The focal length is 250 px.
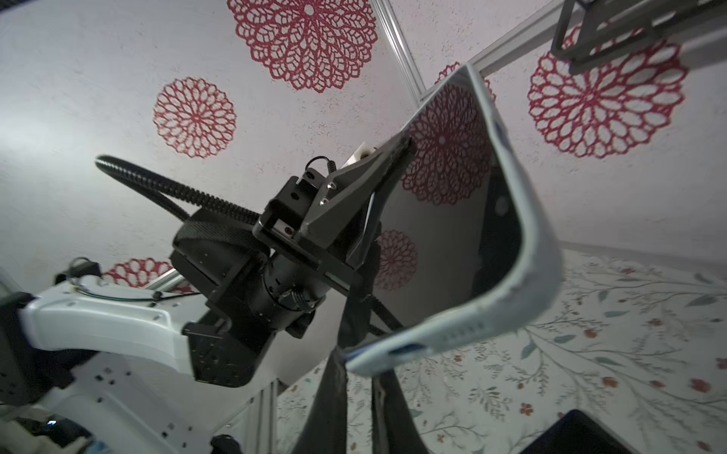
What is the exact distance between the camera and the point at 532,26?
42.5 cm

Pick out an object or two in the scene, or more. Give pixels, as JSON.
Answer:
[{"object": "case", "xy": [531, 275]}]

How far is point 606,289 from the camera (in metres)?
0.427

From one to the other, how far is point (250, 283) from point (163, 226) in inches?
20.09

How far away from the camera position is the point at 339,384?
7.5 centimetres

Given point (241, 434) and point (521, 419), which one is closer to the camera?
point (521, 419)

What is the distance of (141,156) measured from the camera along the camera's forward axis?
56.8cm

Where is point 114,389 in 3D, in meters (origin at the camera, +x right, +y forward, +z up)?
(-0.309, 0.318, -0.199)

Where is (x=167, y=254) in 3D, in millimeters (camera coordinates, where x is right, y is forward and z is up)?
(-454, 596, -75)

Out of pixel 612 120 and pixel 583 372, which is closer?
pixel 583 372

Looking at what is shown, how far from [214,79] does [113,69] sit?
0.192 metres

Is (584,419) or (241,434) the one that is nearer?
(584,419)

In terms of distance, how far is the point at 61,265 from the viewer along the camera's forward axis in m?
0.538

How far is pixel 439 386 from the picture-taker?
436mm

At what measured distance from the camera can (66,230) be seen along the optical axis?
53.7cm

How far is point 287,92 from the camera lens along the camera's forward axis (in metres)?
0.654

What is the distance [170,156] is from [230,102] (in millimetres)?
180

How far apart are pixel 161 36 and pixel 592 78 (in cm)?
85.3
